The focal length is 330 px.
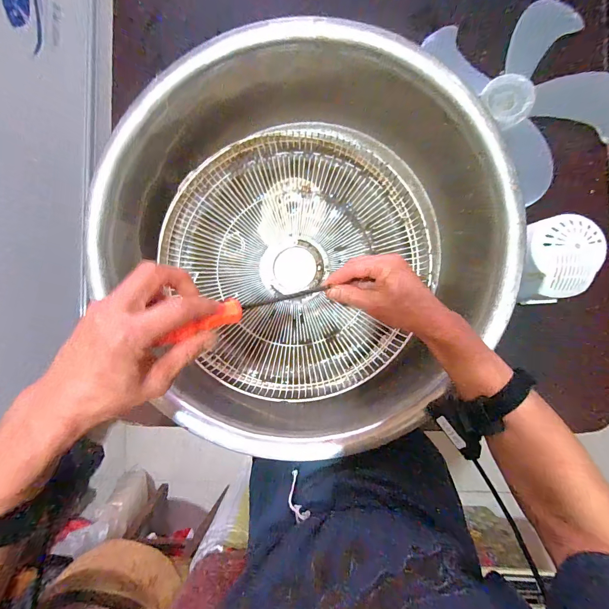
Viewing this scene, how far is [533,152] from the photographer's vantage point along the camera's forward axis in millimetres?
566

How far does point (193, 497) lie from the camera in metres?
1.467

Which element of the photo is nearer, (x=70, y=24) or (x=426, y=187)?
(x=426, y=187)

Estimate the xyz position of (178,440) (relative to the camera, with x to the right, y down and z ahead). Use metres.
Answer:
(-0.589, 0.636, 1.523)

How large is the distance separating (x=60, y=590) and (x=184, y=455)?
69.7 cm

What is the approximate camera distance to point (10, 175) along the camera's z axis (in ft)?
2.617

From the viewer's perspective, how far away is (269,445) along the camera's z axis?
481 millimetres

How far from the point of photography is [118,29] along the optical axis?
2.254 ft

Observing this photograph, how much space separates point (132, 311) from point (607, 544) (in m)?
0.413

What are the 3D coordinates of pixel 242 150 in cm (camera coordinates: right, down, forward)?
(-10.7, -26.6, 56.4)

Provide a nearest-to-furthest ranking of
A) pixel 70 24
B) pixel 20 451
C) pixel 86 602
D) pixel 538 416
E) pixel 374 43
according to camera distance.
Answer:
pixel 20 451 → pixel 538 416 → pixel 374 43 → pixel 86 602 → pixel 70 24

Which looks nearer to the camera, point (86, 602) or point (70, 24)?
point (86, 602)

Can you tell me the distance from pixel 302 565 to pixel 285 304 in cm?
39.7

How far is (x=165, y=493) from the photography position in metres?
1.389

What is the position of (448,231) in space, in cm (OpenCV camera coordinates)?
(24.9, -12.6, 56.4)

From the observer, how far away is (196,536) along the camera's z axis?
112.6 centimetres

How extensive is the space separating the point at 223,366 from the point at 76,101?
1047mm

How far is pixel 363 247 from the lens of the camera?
580mm

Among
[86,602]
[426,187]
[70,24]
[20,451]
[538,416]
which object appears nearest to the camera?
[20,451]

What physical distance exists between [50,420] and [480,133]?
0.584 m

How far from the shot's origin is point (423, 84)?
0.481 metres

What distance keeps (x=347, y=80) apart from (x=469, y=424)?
1.752ft

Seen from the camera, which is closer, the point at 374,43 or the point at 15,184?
the point at 374,43
